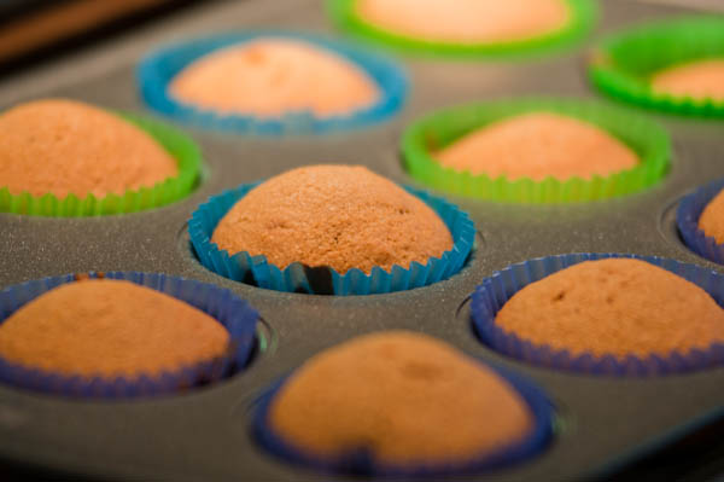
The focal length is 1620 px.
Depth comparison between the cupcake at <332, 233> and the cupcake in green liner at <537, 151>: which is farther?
the cupcake in green liner
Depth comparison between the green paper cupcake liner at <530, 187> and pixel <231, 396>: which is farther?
the green paper cupcake liner at <530, 187>
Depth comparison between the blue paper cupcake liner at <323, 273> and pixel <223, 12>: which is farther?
pixel <223, 12>
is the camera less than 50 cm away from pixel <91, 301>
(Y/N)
Y
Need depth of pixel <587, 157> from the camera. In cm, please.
approximately 44.2 cm
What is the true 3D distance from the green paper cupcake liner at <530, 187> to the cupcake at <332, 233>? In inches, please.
approximately 2.6 in
